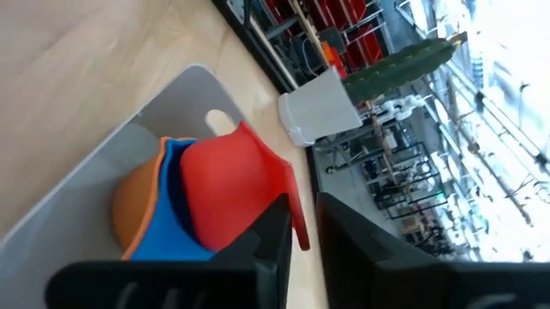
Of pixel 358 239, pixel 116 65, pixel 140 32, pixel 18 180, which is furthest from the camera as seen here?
pixel 140 32

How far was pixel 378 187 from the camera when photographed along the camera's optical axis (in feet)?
13.987

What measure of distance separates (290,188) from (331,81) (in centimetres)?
45.3

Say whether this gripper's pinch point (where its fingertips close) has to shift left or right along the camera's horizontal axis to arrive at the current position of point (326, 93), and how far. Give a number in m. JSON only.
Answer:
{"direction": "right", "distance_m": 0.082}

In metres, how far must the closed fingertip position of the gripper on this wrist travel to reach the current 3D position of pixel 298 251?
0.316

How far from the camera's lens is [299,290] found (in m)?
0.351

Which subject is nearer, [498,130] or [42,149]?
[42,149]

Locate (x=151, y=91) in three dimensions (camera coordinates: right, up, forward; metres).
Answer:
(-0.118, 0.061, 0.263)

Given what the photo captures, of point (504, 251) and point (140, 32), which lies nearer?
point (140, 32)

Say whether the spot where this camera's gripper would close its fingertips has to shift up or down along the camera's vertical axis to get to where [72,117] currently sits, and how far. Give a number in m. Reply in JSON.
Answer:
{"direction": "up", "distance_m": 0.045}

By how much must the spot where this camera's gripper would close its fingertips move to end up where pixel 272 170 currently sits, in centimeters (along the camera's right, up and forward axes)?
(-1.2, 1.2, 2.0)

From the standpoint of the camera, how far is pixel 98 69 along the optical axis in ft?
0.715

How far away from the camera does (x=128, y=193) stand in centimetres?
17.1

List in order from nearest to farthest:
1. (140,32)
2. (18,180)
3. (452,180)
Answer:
(18,180) < (140,32) < (452,180)

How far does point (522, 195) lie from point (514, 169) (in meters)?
0.332

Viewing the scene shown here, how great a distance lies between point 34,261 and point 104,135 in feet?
0.302

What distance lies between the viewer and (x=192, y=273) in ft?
0.115

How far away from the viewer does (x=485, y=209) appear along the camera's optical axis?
3.786 meters

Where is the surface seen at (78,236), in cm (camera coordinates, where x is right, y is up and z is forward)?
(-11.4, -4.6, 15.9)

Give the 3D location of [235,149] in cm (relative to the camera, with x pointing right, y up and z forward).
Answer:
(-2.1, 0.3, 14.4)

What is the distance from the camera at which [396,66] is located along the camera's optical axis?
1.692ft

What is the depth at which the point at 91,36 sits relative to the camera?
0.739ft

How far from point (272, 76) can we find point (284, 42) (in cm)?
316.3

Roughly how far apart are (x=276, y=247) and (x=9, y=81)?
7.61 inches

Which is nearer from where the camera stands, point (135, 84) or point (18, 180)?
point (18, 180)

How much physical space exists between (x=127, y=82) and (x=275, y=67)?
17.30 inches

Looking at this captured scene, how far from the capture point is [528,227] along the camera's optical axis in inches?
139.56
